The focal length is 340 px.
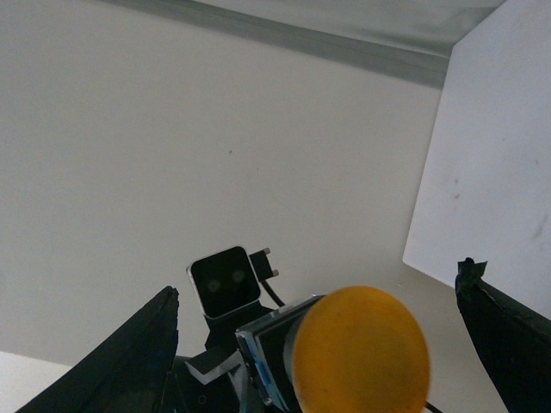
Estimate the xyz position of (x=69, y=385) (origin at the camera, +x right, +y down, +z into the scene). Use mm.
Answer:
(-39, 33, 64)

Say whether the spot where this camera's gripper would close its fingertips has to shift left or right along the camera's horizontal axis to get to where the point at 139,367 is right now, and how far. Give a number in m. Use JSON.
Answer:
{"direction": "left", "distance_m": 0.039}

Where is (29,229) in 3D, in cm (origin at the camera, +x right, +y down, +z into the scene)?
(-54.7, 4.1, 75.4)

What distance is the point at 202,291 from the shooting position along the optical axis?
0.761ft

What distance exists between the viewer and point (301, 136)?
2.458 ft

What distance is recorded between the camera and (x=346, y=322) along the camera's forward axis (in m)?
0.083

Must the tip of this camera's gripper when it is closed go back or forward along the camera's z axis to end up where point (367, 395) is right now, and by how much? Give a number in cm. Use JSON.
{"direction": "back", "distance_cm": 2.2}

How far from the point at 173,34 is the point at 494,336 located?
0.800 m

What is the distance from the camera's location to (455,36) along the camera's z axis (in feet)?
2.307

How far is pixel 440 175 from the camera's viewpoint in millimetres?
674

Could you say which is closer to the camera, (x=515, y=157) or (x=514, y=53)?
(x=515, y=157)

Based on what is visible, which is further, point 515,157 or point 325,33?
point 325,33

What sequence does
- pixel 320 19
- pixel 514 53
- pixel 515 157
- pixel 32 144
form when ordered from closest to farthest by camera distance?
pixel 515 157 < pixel 514 53 < pixel 320 19 < pixel 32 144

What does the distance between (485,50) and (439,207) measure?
0.291 meters

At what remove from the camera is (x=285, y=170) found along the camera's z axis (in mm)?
755

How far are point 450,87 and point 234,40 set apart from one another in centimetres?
46.5

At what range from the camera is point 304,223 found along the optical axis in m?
0.766

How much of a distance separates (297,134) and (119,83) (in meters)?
0.396

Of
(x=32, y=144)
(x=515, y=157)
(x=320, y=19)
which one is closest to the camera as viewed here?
(x=515, y=157)

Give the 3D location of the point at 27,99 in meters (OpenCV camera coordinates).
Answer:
(-0.532, -0.238, 0.725)

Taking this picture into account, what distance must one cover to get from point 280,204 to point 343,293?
2.211 ft

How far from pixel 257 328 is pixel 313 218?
640 millimetres

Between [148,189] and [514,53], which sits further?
[148,189]

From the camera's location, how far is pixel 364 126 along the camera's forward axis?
2.469 feet

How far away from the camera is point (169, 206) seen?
2.477ft

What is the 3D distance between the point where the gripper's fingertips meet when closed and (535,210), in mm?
434

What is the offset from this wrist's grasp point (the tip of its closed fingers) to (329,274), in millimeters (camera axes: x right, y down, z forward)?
(112, 123, 675)
